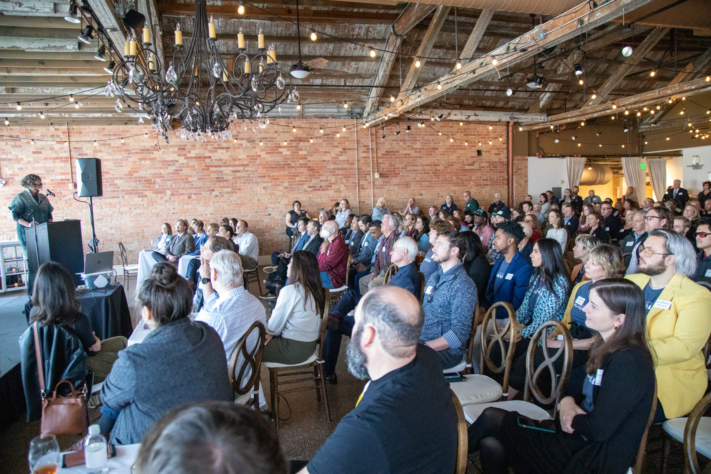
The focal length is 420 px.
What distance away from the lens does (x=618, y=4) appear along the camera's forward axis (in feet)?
13.1

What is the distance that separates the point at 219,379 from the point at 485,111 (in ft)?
35.9

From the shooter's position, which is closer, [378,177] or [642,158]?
[378,177]

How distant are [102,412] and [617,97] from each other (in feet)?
43.1

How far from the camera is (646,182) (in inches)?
592

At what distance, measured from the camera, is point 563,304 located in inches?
115

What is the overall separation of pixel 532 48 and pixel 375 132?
5.89m

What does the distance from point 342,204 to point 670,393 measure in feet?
26.3

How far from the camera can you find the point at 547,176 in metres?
12.5

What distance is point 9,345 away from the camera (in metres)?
3.72

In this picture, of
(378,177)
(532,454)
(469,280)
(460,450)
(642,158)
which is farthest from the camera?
(642,158)

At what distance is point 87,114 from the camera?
27.1 feet

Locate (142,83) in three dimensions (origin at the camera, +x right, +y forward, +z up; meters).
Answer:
(-1.78, 3.52, 1.28)

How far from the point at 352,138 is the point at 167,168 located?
4.46 metres

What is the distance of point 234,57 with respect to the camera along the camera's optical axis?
720 centimetres

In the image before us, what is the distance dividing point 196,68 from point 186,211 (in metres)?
6.24

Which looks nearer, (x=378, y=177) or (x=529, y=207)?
(x=529, y=207)

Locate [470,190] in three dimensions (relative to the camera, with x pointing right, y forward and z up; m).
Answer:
(3.22, 11.74, 1.31)

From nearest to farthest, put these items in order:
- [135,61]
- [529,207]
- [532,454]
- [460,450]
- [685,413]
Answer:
1. [460,450]
2. [532,454]
3. [685,413]
4. [135,61]
5. [529,207]

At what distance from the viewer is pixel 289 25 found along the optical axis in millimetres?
7297

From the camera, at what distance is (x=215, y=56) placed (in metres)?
3.31

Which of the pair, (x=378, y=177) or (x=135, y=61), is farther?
(x=378, y=177)

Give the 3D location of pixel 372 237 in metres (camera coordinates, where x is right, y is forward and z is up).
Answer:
(0.24, 6.07, 0.00)
